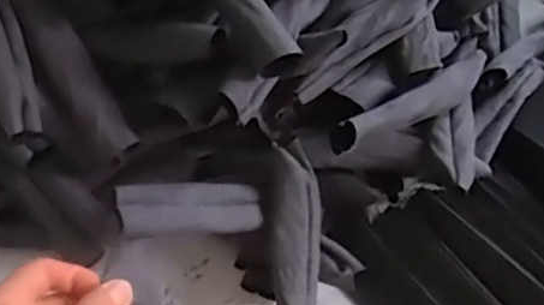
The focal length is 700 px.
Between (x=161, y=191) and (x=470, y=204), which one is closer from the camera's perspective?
(x=161, y=191)

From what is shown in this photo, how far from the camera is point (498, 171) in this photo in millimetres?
544

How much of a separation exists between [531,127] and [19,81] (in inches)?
15.05

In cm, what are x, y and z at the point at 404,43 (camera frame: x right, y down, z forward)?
(10.0, -8.2, 53.0)

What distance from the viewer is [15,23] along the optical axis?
494 millimetres

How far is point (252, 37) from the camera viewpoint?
0.464 meters

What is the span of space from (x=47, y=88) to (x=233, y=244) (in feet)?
0.592

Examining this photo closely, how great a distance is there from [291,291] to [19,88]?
233mm

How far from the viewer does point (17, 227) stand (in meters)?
0.539

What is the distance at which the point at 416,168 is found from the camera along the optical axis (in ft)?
1.714

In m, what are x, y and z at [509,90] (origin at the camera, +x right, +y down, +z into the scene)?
(0.188, -0.049, 0.553)

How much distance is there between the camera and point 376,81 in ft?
1.703

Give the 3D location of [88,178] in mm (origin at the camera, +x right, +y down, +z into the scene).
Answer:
(-137, 19, 525)

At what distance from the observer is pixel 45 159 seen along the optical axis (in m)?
0.523

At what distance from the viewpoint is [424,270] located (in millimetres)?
500

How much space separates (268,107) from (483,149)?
171 mm

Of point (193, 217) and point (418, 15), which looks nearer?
point (193, 217)

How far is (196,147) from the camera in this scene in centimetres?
53.6

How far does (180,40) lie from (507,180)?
0.270m

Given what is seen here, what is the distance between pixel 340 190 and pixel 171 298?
15.1cm
